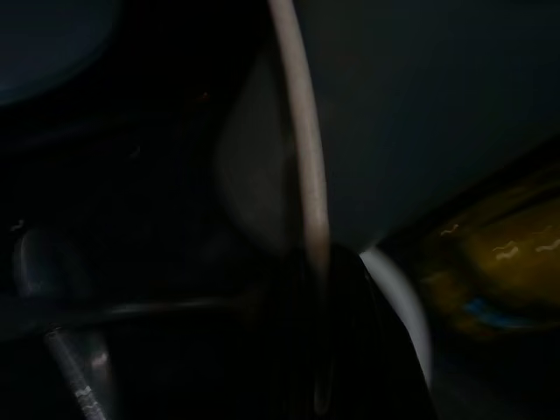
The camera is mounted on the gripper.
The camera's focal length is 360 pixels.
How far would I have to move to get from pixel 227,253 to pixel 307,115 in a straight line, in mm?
99 millimetres
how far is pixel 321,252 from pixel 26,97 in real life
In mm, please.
140 millimetres
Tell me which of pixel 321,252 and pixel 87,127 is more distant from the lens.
pixel 87,127
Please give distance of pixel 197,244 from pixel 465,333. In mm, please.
198 millimetres
